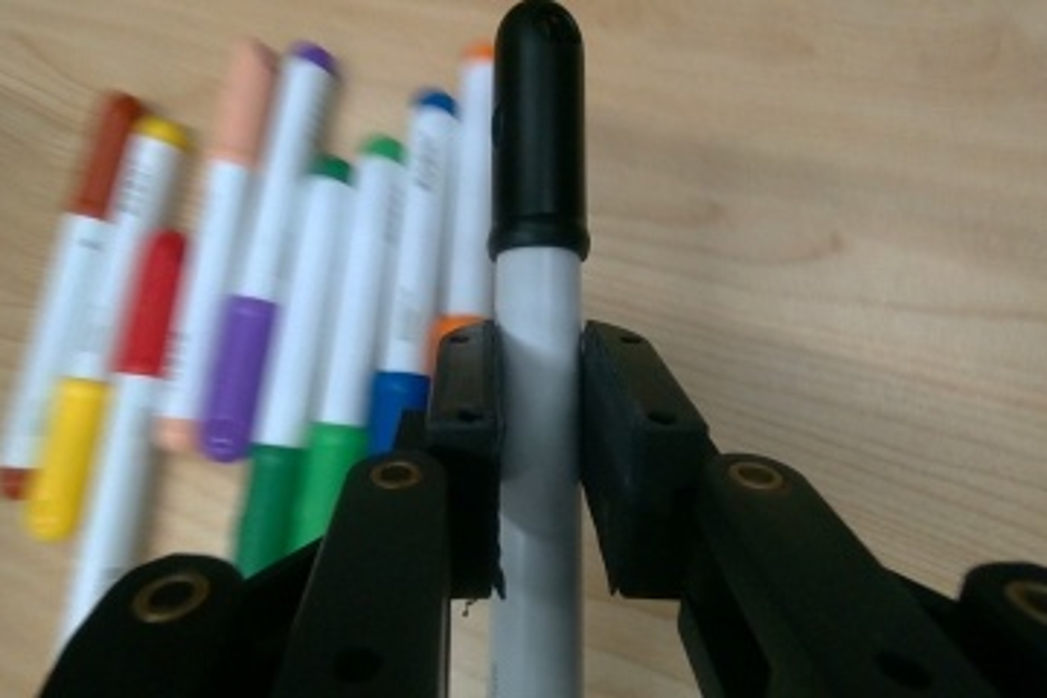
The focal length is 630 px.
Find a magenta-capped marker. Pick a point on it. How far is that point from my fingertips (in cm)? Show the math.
Where the fingertips would meet: at (525, 384), depth ≈ 11.2 cm
Magenta-capped marker: at (231, 405), depth ≈ 17.8 cm
Forward = object depth - fingertip depth = 17.8 - 11.2 = 6.6 cm
Right of the fingertips ≈ -7.8 cm
Down from the fingertips ≈ 1.0 cm
Total distance = √(forward² + right² + down²) = √(6.6² + (-7.8)² + 1.0²) = 10.3 cm
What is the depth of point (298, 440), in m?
0.173
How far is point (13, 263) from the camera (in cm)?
22.2
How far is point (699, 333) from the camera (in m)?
0.175
